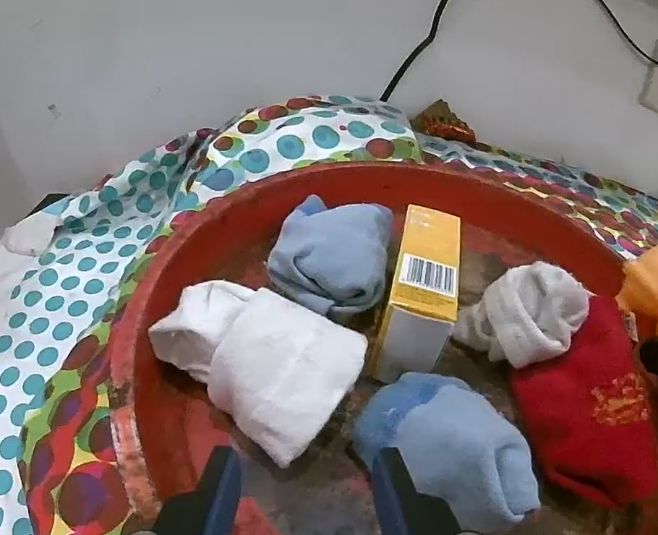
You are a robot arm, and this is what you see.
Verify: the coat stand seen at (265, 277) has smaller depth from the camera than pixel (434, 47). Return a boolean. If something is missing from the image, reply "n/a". n/a
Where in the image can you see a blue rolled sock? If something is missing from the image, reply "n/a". (448, 447)
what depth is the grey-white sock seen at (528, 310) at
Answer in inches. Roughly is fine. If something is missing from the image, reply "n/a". 8
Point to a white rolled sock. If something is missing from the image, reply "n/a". (268, 361)
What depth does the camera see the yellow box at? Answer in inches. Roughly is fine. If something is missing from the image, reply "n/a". 7
